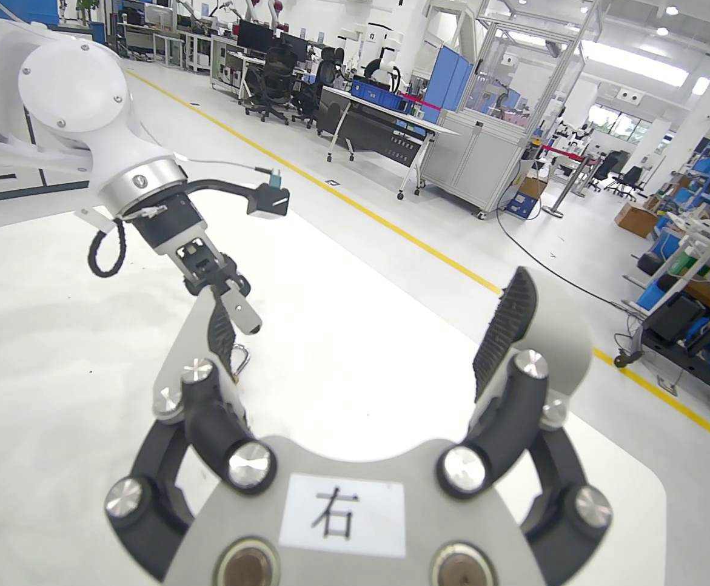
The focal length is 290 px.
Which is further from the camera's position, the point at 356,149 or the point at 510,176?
the point at 356,149

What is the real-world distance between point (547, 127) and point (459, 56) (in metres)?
4.78

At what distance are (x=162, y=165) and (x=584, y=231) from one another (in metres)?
5.05

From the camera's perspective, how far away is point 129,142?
0.710 ft

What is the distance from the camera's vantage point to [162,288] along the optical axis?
42.7 cm

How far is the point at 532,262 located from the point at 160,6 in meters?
7.46

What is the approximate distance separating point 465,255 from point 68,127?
260.0cm

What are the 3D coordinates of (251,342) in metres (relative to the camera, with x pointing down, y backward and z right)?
(0.067, -0.399, -0.140)

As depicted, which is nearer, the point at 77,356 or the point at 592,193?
the point at 77,356

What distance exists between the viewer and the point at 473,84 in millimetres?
2865

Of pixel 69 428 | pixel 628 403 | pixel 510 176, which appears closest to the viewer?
pixel 69 428

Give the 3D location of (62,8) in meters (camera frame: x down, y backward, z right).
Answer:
(-4.752, -3.647, -4.971)

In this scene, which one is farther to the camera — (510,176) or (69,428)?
(510,176)

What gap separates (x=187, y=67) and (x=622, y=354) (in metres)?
8.13

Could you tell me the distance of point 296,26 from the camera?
6055 millimetres

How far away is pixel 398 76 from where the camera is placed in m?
3.77

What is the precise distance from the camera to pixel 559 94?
2.60 m

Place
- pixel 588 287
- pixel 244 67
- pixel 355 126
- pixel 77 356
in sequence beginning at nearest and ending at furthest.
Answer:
1. pixel 77 356
2. pixel 588 287
3. pixel 355 126
4. pixel 244 67

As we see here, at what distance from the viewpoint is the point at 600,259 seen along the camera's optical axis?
3.25m

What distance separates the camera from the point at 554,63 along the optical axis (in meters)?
2.60

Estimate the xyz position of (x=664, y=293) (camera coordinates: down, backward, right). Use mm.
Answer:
(15, -2328, 2617)

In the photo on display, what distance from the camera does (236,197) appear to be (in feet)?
2.21

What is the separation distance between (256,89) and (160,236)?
558.5 centimetres
